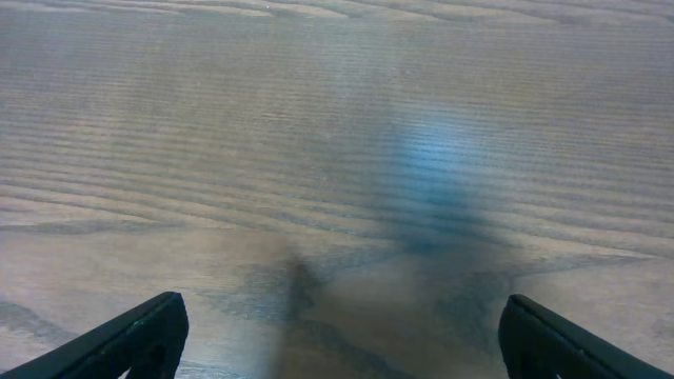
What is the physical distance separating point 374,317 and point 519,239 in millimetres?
88

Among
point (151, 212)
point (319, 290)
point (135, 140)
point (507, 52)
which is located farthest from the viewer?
point (507, 52)

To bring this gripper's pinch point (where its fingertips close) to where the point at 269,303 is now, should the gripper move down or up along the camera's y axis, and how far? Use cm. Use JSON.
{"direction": "down", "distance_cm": 2.3}

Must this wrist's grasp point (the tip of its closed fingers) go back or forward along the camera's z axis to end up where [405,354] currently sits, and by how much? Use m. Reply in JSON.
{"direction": "forward", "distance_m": 0.063}

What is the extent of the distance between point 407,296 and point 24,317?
0.194 metres

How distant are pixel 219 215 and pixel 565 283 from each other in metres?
0.186

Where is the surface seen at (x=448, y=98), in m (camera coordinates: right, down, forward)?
(0.072, -0.061, 0.227)

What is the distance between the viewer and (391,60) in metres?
0.244

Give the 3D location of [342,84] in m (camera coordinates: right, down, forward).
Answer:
(0.002, -0.072, 0.235)

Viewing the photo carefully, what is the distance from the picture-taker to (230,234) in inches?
7.42

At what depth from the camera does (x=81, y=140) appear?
22.2 centimetres

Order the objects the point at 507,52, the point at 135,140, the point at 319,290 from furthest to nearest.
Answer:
the point at 507,52 > the point at 135,140 > the point at 319,290

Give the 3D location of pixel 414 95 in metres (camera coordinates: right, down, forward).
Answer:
(0.050, -0.063, 0.229)

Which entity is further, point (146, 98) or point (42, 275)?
point (146, 98)

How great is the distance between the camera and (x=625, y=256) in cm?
17.5

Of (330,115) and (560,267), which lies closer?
(560,267)

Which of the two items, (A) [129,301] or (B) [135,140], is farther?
(B) [135,140]

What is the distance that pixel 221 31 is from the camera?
0.265 metres

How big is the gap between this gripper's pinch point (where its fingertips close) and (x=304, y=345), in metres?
0.079

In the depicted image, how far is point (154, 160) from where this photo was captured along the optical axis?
21.3 cm

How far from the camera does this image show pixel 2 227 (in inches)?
7.69

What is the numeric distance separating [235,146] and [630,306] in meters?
0.229

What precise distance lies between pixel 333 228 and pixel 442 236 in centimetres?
5.9

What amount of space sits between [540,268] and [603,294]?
0.100 feet

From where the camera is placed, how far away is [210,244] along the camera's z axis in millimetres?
186

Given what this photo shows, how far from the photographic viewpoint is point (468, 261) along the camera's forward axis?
17.7 centimetres

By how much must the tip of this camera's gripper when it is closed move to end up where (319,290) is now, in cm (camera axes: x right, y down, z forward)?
(-0.9, 1.7, 7.8)
